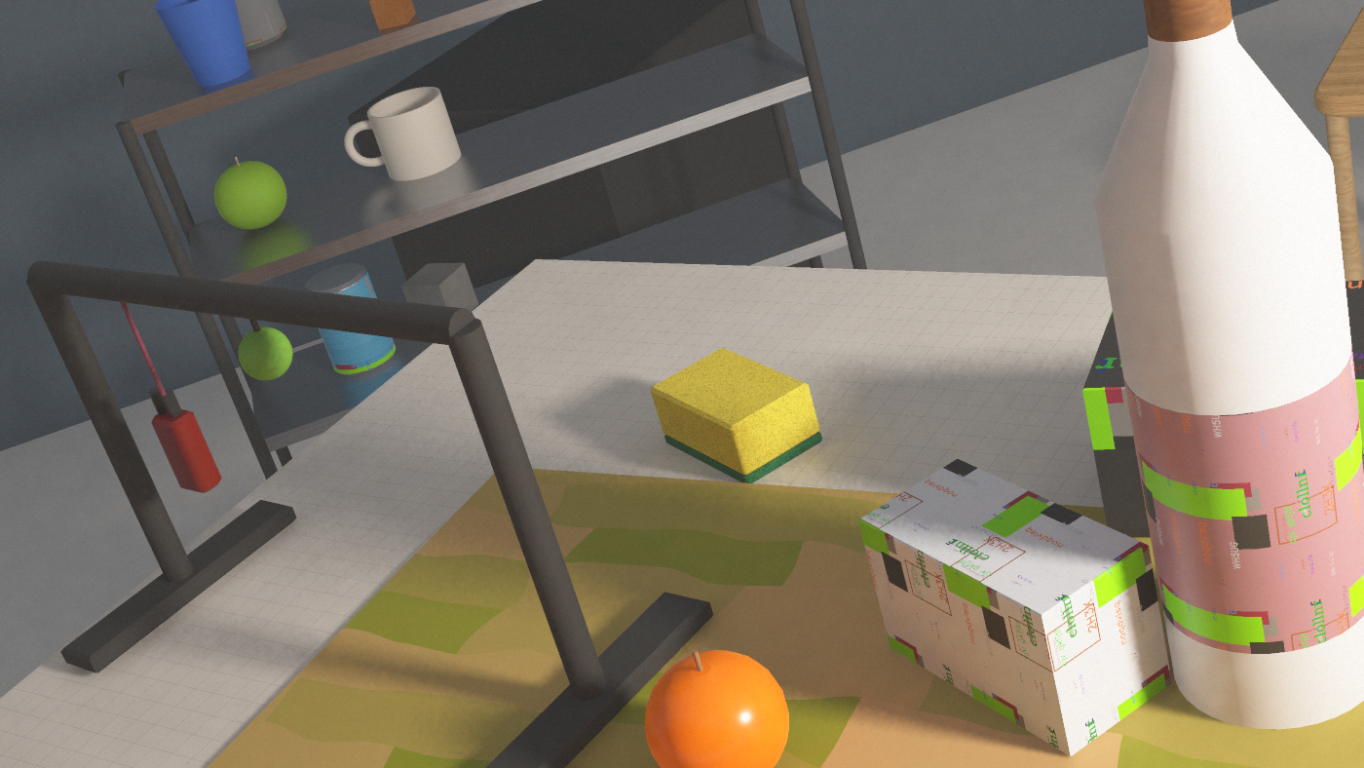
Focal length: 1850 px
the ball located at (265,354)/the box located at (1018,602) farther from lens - The ball
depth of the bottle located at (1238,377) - 0.695 meters
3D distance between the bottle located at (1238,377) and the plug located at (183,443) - 0.579 meters
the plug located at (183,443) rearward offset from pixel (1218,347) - 0.323 meters
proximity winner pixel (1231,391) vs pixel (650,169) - Pixel (1231,391)
